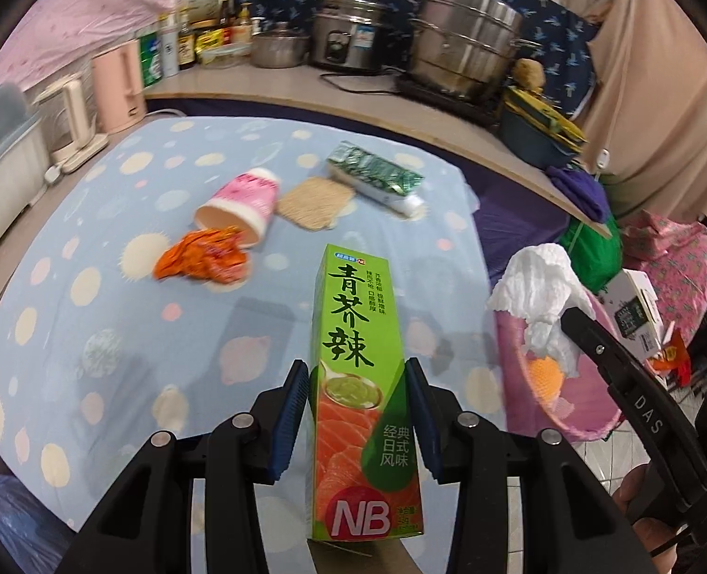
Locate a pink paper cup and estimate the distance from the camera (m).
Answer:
[242, 207], 0.259 m

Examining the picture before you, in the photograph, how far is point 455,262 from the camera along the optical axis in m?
0.345

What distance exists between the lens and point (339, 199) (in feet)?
1.163

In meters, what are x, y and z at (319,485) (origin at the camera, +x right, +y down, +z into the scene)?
(-0.010, 0.060, 0.072)

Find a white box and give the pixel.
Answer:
[634,315]

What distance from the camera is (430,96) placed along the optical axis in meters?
0.590

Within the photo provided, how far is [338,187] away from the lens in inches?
14.50

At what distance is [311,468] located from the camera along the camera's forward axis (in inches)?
3.05

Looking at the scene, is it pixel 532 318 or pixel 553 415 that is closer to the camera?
pixel 532 318

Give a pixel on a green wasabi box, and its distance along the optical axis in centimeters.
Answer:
[361, 357], 11.2 centimeters

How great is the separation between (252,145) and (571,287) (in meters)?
0.464

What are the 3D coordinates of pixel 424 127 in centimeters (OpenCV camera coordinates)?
(14.4, -32.7, 51.1)

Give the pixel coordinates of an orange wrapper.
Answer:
(200,261)

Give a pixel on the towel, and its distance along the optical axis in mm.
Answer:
(536,282), 152 mm

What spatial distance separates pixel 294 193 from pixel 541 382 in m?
0.423

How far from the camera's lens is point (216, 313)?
0.243 meters

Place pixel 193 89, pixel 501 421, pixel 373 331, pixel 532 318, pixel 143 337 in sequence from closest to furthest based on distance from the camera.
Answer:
pixel 373 331 → pixel 532 318 → pixel 143 337 → pixel 501 421 → pixel 193 89

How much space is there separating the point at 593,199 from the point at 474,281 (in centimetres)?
45.0

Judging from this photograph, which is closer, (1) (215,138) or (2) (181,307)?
(2) (181,307)

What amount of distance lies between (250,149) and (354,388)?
0.427 meters

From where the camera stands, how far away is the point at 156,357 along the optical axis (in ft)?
0.673

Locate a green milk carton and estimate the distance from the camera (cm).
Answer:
(377,177), 34.1 cm

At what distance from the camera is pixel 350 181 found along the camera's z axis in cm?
36.3
